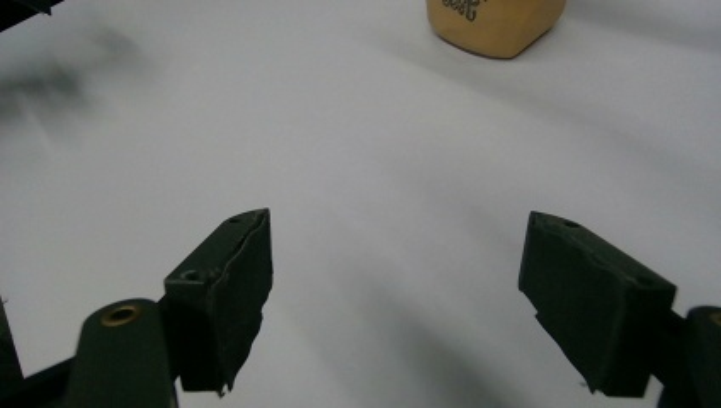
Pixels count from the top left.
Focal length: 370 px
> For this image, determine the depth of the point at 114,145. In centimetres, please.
26.3 cm
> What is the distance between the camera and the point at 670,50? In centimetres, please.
20.3 cm
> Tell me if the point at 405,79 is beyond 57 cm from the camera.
No
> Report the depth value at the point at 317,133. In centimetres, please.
22.2 cm
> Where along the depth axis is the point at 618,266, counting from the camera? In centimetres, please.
6.9 cm
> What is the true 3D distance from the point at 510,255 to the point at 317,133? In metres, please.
0.129 m
